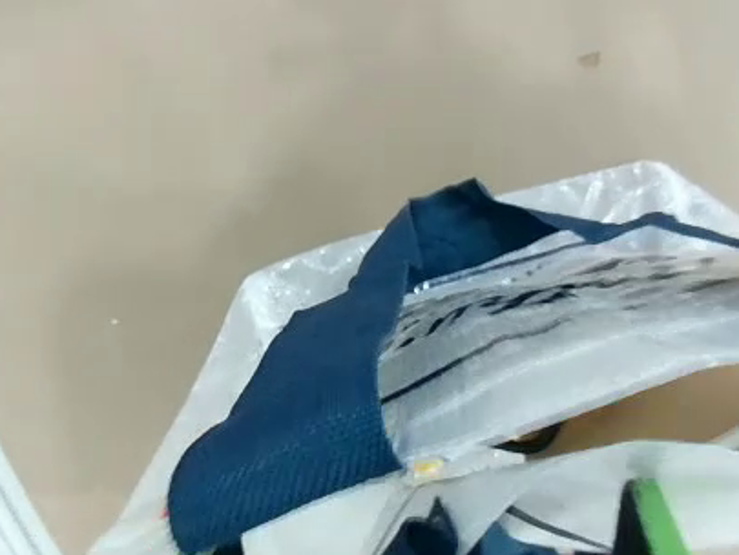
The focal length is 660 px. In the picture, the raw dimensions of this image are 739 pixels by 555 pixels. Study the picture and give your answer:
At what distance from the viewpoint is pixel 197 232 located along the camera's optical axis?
346 millimetres

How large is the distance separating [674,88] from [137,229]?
31.2 centimetres

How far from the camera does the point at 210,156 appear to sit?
338 mm

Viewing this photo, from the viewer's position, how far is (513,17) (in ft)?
1.09

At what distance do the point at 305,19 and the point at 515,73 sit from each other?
0.12 meters

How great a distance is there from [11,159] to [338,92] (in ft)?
0.62

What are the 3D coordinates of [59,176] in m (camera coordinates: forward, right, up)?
(0.335, -0.172, 0.059)

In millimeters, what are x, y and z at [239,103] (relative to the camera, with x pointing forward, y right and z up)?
(334, -68, 92)

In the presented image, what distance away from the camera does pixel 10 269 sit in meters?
0.34

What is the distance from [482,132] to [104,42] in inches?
8.26

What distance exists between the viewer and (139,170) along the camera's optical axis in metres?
0.34

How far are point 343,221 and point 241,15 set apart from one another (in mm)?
124

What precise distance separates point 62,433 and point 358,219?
0.22m

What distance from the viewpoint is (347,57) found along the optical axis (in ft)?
1.09

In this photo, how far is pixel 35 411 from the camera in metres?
0.36

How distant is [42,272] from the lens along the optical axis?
1.132 feet

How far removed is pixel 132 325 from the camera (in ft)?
1.16

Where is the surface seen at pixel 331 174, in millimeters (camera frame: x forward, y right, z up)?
(344, -20, 55)
